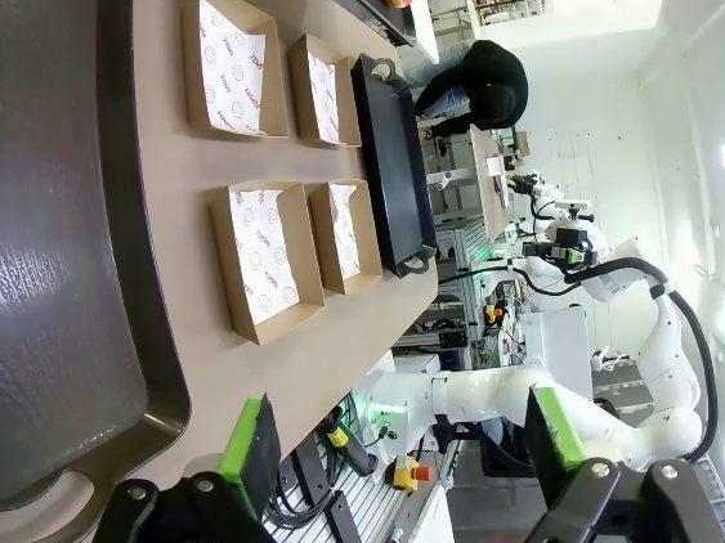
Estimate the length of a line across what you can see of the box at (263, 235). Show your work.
Physical size ≈ 15.5 cm
Opposite edges: (253, 181), (283, 335)
Size in pixels = √((283 - 253)² + (335 - 181)²) = 157 px
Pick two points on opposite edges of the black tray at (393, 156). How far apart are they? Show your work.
Physical size ≈ 41.0 cm
Opposite edges: (377, 61), (412, 272)
Size in pixels = √((412 - 377)² + (272 - 61)²) = 214 px
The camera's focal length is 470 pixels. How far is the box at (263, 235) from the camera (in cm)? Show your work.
Depth = focal length × physical size / size in pixels = 470 × 15.5 / 157 = 46.4 cm
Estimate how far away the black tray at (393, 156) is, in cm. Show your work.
Depth = focal length × physical size / size in pixels = 470 × 41.0 / 214 = 90.0 cm
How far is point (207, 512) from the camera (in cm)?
8.3
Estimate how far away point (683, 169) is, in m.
3.590
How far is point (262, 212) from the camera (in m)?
0.467
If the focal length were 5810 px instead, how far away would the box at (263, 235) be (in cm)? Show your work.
Depth = focal length × physical size / size in pixels = 5810 × 15.5 / 157 = 573.6 cm
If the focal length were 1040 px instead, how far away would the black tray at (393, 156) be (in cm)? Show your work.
Depth = focal length × physical size / size in pixels = 1040 × 41.0 / 214 = 199.3 cm
